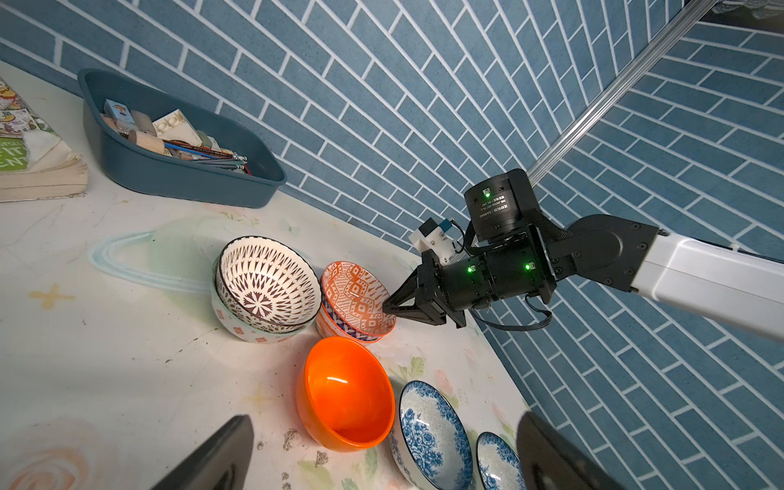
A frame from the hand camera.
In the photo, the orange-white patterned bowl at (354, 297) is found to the left of the gripper.
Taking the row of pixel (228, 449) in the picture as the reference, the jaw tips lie above it.
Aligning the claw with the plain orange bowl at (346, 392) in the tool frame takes 43 millimetres left and 184 millimetres down.
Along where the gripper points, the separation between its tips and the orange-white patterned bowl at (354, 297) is 275 millimetres.
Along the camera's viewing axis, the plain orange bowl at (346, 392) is 322 millimetres out.
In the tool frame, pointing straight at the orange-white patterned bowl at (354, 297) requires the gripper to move down.
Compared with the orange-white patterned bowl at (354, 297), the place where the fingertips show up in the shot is lower.
